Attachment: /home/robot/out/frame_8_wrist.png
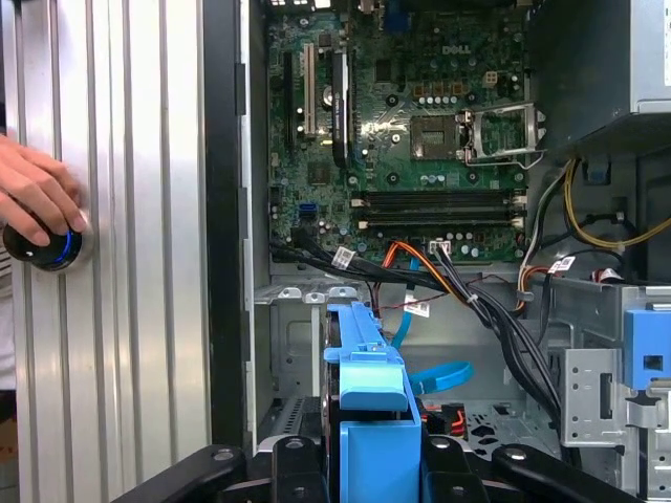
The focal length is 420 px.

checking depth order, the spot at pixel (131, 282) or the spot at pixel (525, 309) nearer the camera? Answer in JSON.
{"estimate": "spot at pixel (525, 309)"}
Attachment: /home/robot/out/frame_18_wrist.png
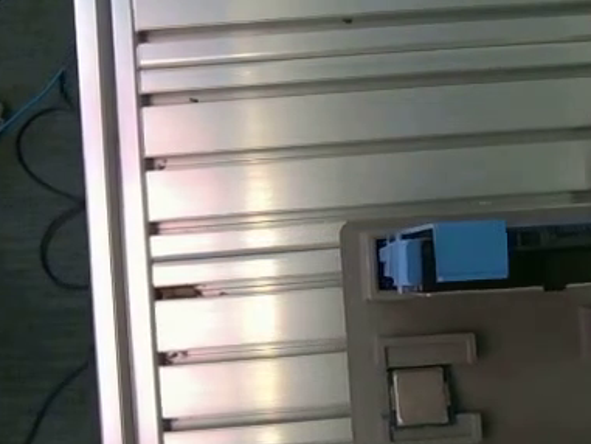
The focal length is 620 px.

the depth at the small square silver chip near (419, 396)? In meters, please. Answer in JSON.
{"estimate_m": 0.351}
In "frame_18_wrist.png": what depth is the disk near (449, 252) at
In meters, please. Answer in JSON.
{"estimate_m": 0.215}
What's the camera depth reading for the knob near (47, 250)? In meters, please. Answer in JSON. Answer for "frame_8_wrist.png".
{"estimate_m": 0.398}
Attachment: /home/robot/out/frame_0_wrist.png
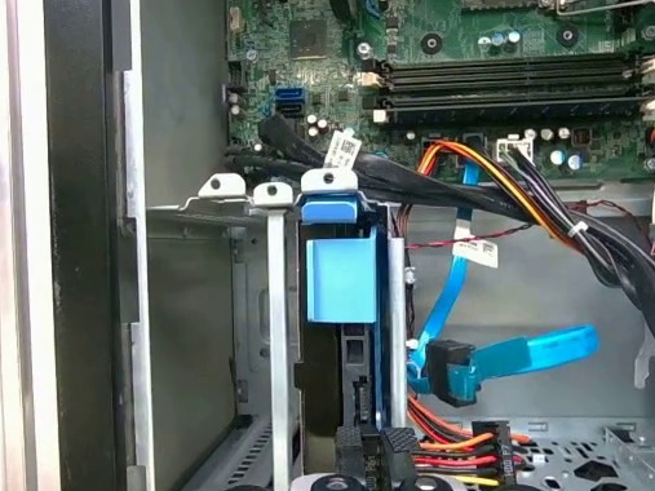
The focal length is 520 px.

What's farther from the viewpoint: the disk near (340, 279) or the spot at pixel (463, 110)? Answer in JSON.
{"estimate": "spot at pixel (463, 110)"}
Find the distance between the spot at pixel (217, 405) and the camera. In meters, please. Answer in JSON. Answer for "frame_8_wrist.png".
{"estimate_m": 0.254}
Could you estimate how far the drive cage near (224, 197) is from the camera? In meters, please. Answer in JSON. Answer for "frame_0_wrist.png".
{"estimate_m": 0.166}
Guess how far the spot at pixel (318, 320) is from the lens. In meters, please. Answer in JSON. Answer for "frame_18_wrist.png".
{"estimate_m": 0.377}
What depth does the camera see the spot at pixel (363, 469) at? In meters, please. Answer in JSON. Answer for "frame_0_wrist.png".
{"estimate_m": 0.133}
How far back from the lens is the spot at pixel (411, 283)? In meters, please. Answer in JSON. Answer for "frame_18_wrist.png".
{"estimate_m": 0.212}
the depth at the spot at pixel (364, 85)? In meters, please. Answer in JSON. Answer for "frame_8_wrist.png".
{"estimate_m": 0.400}
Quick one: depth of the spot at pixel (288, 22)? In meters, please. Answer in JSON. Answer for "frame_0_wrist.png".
{"estimate_m": 0.302}
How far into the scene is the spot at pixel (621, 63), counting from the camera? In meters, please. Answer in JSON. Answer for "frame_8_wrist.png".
{"estimate_m": 0.257}
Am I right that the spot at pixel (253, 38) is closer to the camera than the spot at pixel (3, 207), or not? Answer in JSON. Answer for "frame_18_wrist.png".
{"estimate": true}
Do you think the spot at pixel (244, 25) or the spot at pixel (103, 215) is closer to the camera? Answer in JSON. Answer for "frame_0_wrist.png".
{"estimate": "spot at pixel (103, 215)"}
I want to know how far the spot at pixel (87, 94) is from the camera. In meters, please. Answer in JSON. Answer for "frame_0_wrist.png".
{"estimate_m": 0.151}
